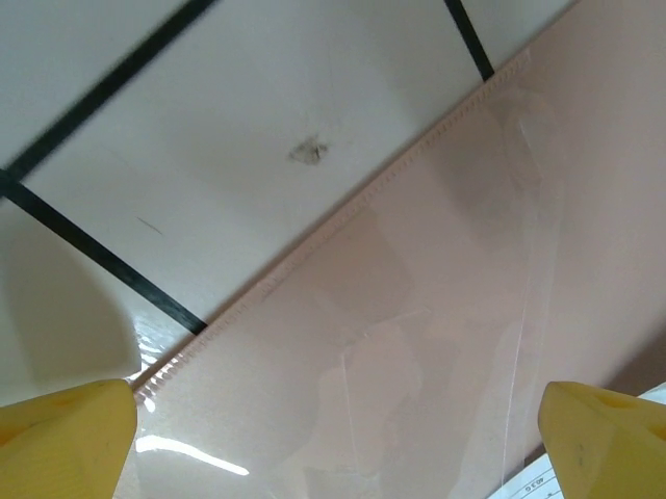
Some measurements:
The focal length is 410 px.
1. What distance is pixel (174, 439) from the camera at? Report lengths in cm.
roughly 11.3 cm
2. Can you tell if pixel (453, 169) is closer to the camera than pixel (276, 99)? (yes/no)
no
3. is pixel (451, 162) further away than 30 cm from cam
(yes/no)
no
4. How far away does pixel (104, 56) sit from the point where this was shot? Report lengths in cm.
roughly 7.8 cm
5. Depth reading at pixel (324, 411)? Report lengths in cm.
roughly 12.8 cm
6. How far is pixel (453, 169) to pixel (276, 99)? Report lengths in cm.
roughly 5.3 cm
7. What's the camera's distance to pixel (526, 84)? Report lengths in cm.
roughly 11.3 cm
